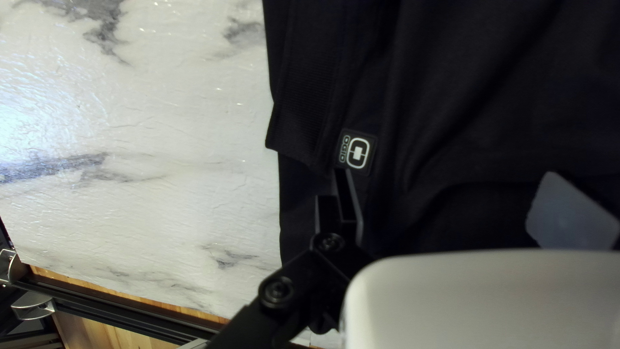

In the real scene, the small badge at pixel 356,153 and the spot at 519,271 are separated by 0.116 meters, point to point.
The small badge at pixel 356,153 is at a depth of 0.185 meters.
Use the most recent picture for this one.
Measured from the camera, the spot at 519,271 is 0.075 meters away.
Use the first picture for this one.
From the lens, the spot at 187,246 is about 0.278 meters away.
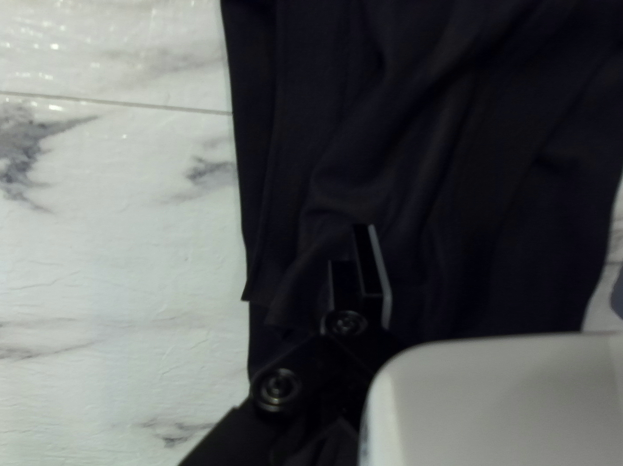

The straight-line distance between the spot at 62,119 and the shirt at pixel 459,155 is 0.173 meters.
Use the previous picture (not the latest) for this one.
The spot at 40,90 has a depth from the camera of 0.240 meters.
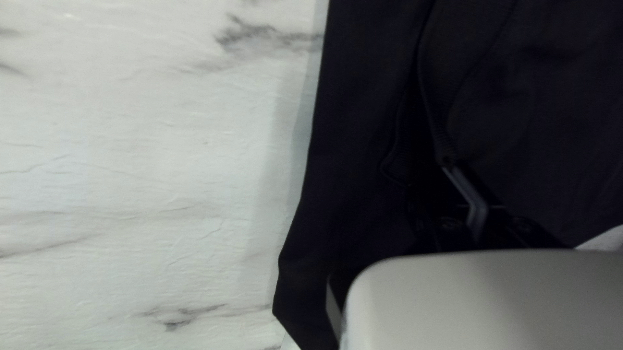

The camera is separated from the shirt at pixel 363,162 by 0.170 meters.
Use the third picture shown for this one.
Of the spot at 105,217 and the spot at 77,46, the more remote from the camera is the spot at 105,217.
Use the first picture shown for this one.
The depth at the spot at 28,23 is 0.217 meters.
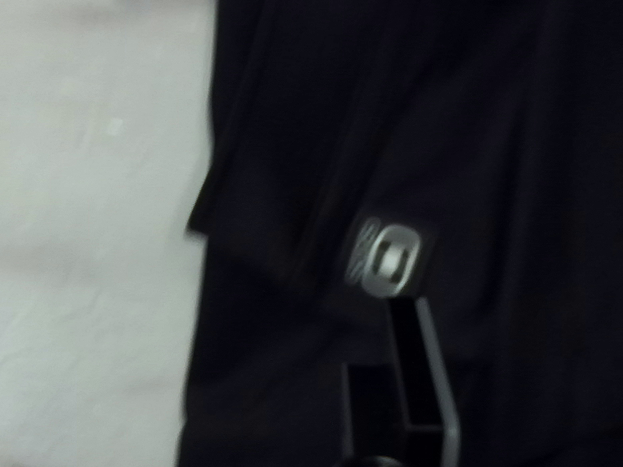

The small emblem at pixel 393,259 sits 0.216 meters from the camera.
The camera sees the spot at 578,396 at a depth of 0.218 meters.
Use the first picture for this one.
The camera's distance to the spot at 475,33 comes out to 0.150 meters.
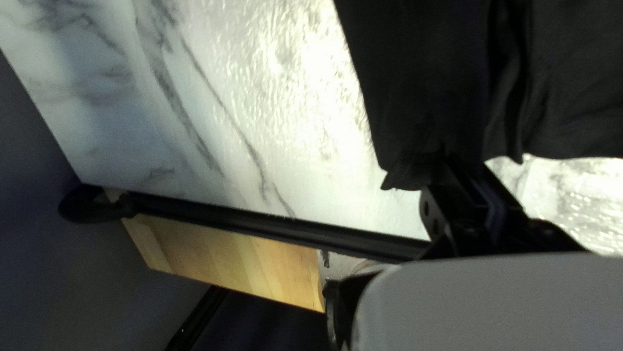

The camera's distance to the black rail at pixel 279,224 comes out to 0.339 meters.
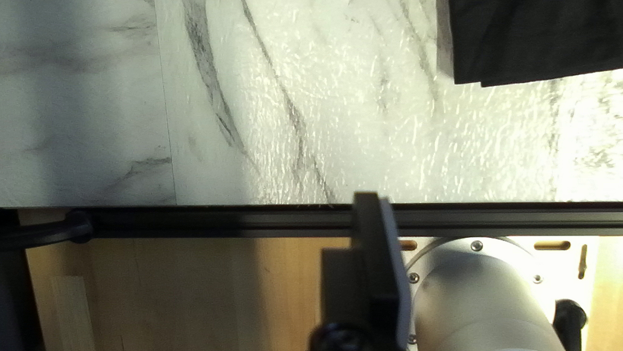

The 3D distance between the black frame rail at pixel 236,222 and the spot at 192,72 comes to 0.120 meters.
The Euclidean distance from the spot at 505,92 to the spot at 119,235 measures 0.318 meters.
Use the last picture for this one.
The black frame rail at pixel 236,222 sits 0.509 meters from the camera.
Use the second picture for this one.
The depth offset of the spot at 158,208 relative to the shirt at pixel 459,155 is 0.031 meters.
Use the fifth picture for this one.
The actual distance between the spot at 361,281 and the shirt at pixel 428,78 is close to 0.140 meters.
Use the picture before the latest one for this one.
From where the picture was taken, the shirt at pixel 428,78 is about 0.197 meters away.
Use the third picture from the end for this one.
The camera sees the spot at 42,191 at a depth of 0.242 meters.
